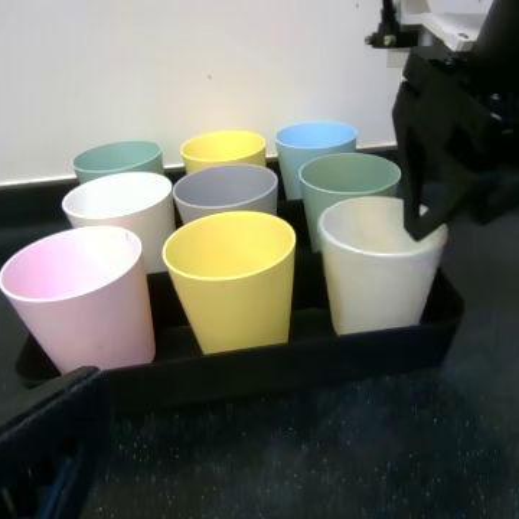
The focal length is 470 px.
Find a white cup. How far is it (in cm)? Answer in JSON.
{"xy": [379, 265], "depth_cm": 25.0}
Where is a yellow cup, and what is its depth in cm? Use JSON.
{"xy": [228, 251], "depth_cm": 29.0}
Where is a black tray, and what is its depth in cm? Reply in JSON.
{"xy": [191, 376], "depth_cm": 26.3}
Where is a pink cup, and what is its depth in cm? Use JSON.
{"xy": [72, 280], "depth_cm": 28.3}
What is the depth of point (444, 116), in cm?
21.0
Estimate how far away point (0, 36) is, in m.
0.40
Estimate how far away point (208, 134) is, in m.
0.41
